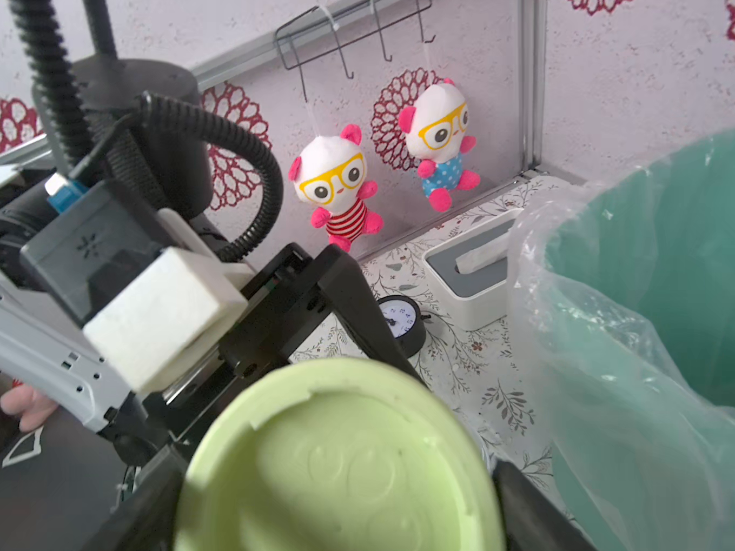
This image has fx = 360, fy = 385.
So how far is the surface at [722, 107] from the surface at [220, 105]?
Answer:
0.683 meters
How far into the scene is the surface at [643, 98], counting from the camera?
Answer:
0.574 meters
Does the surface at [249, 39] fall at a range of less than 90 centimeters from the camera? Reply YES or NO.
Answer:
YES
